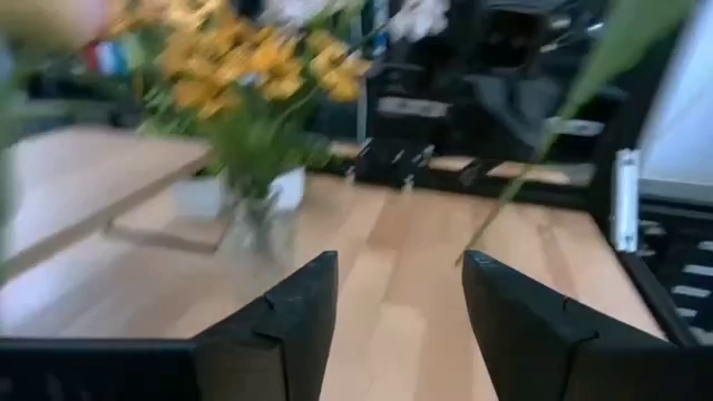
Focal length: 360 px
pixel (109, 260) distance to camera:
444 millimeters.
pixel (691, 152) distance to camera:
2411 millimeters.
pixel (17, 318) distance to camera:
355 millimeters.
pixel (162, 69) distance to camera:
230 millimeters.
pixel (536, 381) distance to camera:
68 millimeters.
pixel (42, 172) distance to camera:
304 millimeters.
